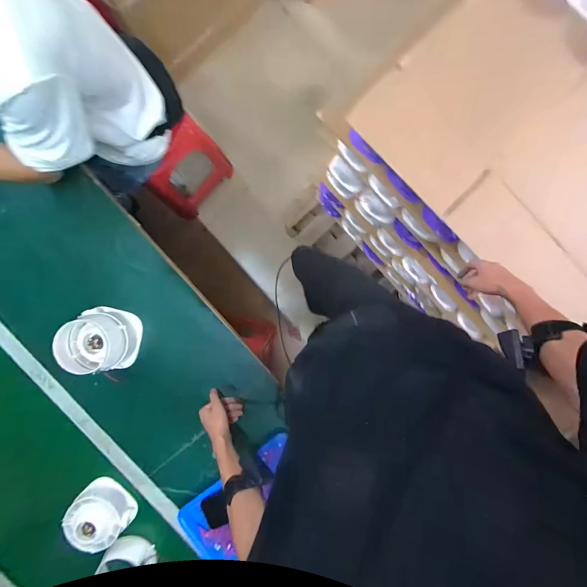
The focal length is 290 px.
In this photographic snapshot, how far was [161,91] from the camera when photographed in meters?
0.815

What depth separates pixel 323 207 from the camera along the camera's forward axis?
1243 millimetres

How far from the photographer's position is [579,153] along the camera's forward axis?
74.0cm

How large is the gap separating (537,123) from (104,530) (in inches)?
57.95

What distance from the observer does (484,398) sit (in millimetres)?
351

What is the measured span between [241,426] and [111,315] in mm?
404

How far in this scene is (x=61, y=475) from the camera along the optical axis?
3.016 feet

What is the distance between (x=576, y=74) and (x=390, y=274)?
74.8 centimetres

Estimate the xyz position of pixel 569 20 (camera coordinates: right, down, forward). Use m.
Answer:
(0.647, -0.640, 0.676)

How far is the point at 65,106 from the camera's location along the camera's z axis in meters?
0.510

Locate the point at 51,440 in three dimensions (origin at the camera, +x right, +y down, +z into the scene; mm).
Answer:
(-793, 479, 943)

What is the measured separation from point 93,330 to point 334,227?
1.037m

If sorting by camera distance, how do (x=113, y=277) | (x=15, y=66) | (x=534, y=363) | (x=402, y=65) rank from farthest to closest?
(x=113, y=277) → (x=402, y=65) → (x=15, y=66) → (x=534, y=363)

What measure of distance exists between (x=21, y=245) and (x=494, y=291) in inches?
41.70

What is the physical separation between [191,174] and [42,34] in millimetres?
883

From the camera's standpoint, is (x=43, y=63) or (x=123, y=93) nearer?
(x=43, y=63)

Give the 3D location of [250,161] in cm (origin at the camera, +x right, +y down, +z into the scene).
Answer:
(-19.6, -60.1, 131.3)

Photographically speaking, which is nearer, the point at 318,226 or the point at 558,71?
the point at 558,71

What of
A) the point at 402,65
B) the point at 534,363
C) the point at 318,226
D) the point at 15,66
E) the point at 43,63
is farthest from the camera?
the point at 318,226

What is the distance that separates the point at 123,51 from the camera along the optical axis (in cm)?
67.9

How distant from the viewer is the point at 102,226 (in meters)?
0.778

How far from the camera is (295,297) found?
143.1 centimetres

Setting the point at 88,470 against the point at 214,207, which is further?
the point at 214,207
